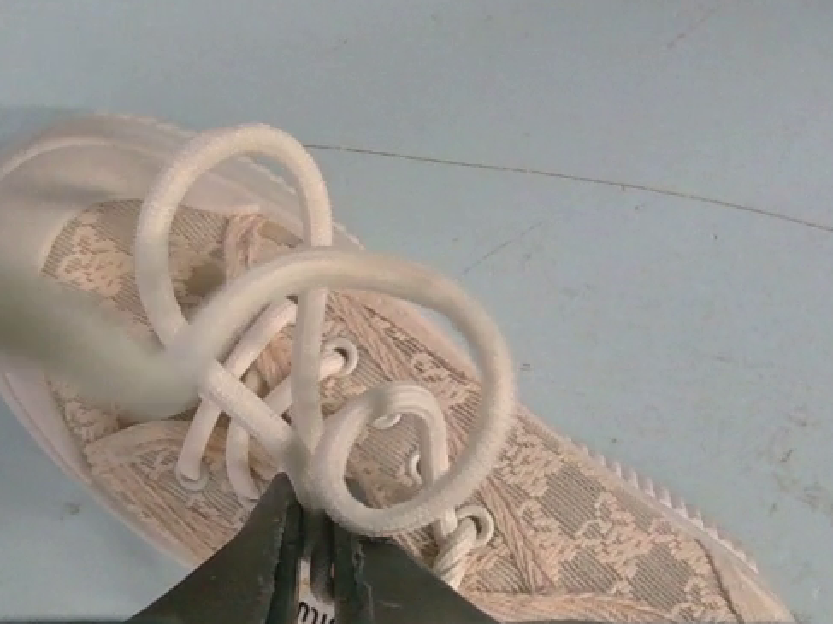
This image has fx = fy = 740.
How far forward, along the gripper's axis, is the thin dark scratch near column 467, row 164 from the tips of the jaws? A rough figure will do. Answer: I'd say 101 millimeters.
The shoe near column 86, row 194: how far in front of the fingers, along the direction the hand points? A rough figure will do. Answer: It's 62 millimeters.
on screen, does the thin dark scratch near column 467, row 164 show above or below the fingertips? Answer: The thin dark scratch near column 467, row 164 appears above the fingertips in the picture.
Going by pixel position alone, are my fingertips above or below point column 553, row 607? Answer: In the shot, the fingertips are above point column 553, row 607.
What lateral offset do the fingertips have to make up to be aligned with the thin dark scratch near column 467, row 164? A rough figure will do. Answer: It comes to 42 millimeters right.
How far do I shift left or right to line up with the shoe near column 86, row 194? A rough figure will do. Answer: 53 millimeters left, more or less.
